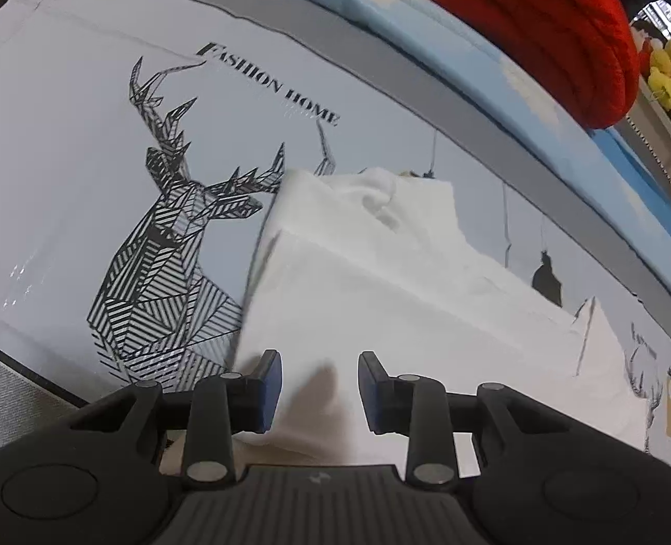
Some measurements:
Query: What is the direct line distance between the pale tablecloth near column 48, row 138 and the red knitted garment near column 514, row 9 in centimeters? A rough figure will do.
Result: It comes to 61 centimetres.
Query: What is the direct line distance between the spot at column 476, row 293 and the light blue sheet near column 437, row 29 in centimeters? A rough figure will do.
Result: It comes to 35 centimetres.
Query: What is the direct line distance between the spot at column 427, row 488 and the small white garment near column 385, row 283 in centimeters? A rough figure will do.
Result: It comes to 20 centimetres.
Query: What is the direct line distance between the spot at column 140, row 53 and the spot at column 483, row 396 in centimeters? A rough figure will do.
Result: It comes to 30 centimetres.
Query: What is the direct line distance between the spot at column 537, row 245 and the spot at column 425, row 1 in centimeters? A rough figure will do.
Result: It comes to 36 centimetres.
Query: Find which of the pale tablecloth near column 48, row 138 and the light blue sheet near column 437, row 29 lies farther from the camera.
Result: The light blue sheet is further.
